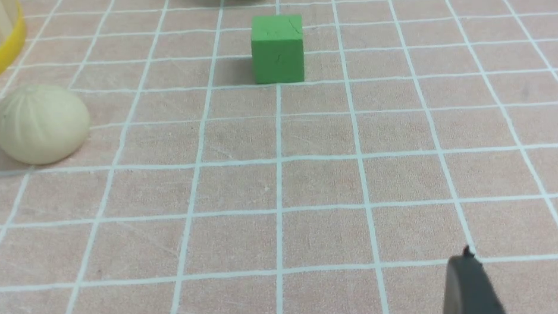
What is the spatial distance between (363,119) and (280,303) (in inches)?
5.57

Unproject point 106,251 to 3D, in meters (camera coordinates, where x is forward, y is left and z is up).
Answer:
(0.282, 0.088, -0.049)

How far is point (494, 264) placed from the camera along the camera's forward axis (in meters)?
0.256

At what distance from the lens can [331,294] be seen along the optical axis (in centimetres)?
25.2

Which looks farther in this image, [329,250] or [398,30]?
[398,30]

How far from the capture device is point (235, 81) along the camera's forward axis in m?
0.386

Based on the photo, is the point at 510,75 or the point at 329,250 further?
the point at 510,75

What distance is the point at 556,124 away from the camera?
12.80 inches

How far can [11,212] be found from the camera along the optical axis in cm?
30.9

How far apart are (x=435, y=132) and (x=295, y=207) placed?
104mm

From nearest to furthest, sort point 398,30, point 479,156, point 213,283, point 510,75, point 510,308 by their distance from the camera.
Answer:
1. point 510,308
2. point 213,283
3. point 479,156
4. point 510,75
5. point 398,30

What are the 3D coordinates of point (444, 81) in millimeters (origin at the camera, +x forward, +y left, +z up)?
(366, -114, 52)

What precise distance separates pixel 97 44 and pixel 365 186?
25.6 cm

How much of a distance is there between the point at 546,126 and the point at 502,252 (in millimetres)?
107

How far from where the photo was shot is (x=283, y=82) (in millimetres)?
379

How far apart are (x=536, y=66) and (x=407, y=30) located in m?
0.100

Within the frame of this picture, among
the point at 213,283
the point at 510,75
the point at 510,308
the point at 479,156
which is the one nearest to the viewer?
the point at 510,308

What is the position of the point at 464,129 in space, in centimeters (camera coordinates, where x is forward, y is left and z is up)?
(32.9, -11.5, 1.7)

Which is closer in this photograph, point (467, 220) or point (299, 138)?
point (467, 220)

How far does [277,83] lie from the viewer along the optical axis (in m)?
0.380

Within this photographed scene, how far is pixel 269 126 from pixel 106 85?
0.128m

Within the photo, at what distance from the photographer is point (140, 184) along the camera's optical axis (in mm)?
316

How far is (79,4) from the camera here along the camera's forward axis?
48.8cm
